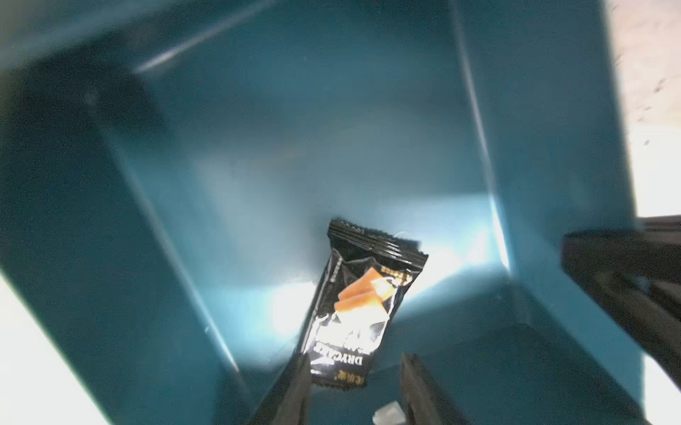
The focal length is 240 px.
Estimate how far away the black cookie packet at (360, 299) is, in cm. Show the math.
Actual size: about 9.1 cm
Edge pixels: (334, 387), (381, 232)
Size in the image = sqrt((381 - 334)^2 + (387 - 232)^2) = 162 px
Depth = focal length * actual size / size in the image = 240 * 9.1 / 162 = 13.5 cm
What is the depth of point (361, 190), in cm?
12.8
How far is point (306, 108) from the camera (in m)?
0.121
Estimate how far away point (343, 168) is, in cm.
12.6
